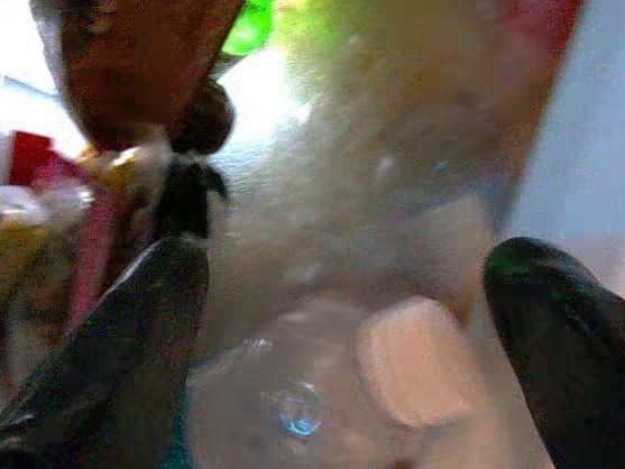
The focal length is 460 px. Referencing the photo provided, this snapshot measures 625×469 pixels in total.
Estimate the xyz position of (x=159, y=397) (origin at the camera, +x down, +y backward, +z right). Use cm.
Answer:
(2.6, -7.2, -2.4)

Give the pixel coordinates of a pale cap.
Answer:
(415, 361)

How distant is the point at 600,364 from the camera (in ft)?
0.212

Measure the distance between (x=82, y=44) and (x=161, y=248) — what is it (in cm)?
25.0

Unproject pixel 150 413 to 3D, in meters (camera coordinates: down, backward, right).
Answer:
(0.027, -0.069, -0.025)

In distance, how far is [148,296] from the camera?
0.241ft

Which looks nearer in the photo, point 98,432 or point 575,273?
point 98,432

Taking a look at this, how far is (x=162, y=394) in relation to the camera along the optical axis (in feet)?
0.240

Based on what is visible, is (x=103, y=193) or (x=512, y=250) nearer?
(x=512, y=250)

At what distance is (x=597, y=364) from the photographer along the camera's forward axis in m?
0.065

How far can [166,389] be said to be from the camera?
2.96 inches

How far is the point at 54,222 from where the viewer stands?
34.7 centimetres

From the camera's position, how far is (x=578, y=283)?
0.075m

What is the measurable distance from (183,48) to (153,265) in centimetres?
25.7

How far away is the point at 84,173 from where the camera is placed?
35.3 cm

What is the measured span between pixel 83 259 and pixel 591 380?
334 mm

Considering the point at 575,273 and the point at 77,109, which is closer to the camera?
the point at 575,273
